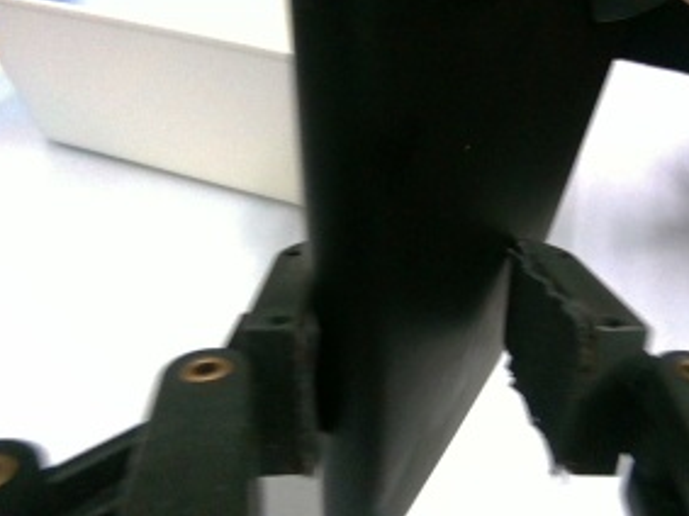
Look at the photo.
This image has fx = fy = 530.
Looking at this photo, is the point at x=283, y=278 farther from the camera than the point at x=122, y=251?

no

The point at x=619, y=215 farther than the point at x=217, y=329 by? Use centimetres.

5.2

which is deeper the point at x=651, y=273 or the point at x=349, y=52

point at x=651, y=273

